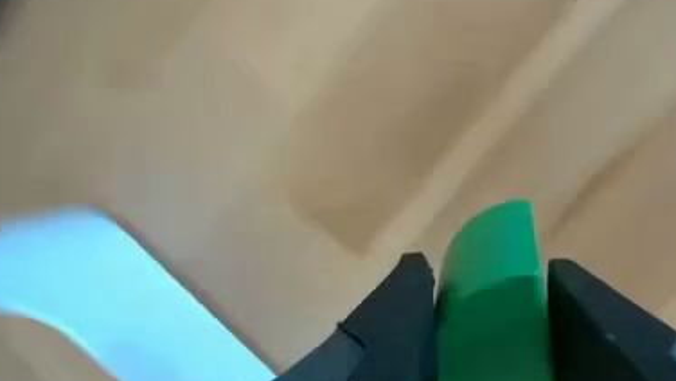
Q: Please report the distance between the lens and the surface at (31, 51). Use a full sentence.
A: The estimated depth of the surface at (31, 51) from the camera is 21.4 cm.
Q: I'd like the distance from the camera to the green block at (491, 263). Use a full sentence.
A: The scene depth at the green block at (491, 263) is 9.7 cm.
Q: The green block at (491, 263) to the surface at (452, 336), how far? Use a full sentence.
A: From the green block at (491, 263) to the surface at (452, 336) it is 1.4 cm.
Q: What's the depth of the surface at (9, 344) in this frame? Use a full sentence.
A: The camera sees the surface at (9, 344) at a depth of 23.2 cm.
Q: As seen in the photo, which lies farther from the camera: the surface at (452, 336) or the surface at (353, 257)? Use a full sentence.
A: Seen from the camera, of the surface at (452, 336) and the surface at (353, 257) the further one is the surface at (353, 257).
